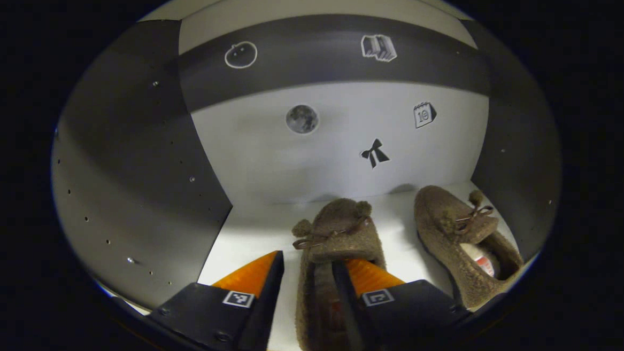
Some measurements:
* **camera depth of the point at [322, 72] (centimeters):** 15.7
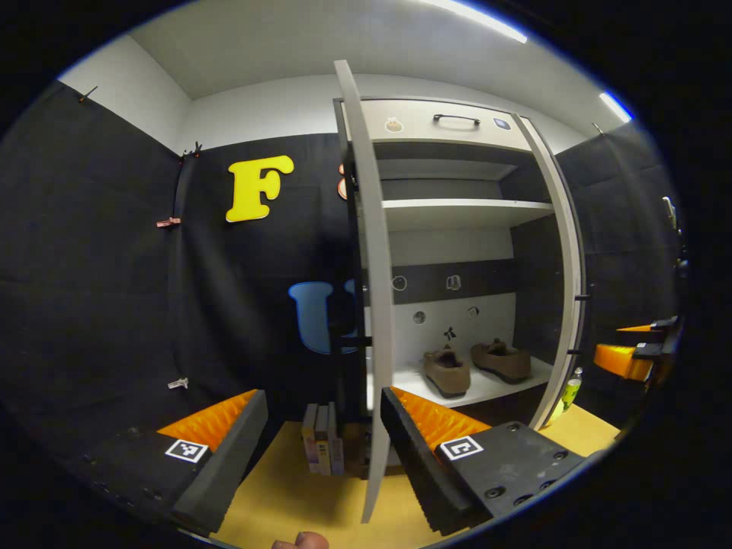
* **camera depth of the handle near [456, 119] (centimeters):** 42.8
